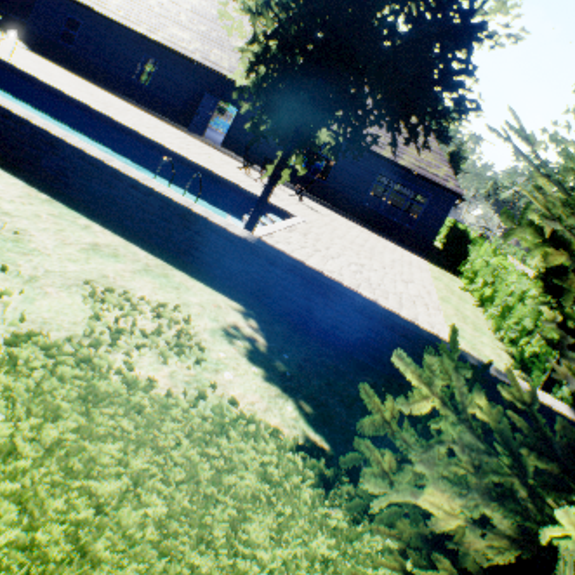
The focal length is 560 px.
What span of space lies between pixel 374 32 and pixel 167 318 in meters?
5.07

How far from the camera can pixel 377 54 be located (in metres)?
8.41

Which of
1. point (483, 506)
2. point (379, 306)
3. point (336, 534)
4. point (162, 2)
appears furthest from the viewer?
point (162, 2)

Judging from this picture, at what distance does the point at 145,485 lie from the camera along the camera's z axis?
3.99 metres

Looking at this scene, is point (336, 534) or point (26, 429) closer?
point (26, 429)

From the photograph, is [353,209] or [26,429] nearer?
[26,429]

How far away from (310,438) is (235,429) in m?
0.94

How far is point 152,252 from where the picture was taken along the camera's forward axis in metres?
8.38

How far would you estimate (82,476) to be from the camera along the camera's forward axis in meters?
3.80

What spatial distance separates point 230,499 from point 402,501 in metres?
1.74

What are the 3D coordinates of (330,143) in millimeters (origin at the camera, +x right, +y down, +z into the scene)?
(740, -2457, 9060)

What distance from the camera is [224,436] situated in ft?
16.0

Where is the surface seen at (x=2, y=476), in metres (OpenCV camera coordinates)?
(-1.60, 1.03, 3.46)

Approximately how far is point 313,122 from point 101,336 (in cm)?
535

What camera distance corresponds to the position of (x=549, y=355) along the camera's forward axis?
1094 centimetres

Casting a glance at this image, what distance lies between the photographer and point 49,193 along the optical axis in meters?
8.60

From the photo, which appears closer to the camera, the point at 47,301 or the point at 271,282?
the point at 47,301

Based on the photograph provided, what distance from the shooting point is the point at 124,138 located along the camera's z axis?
19.3 meters

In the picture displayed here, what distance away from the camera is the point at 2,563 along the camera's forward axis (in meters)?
3.02

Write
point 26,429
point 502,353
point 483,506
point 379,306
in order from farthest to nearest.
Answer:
point 502,353 → point 379,306 → point 26,429 → point 483,506

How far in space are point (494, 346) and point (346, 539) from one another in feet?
35.8

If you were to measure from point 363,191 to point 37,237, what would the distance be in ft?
72.9

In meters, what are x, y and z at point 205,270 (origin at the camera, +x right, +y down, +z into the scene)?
(-1.24, -0.33, 8.72)
